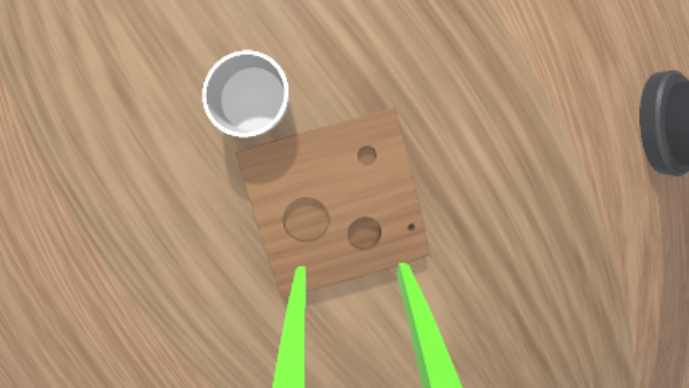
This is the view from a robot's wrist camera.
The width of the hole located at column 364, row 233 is 0.7 inches.
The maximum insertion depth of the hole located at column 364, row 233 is 0.3 inches.
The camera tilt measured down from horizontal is 80°.
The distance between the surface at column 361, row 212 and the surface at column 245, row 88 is 3.6 inches.
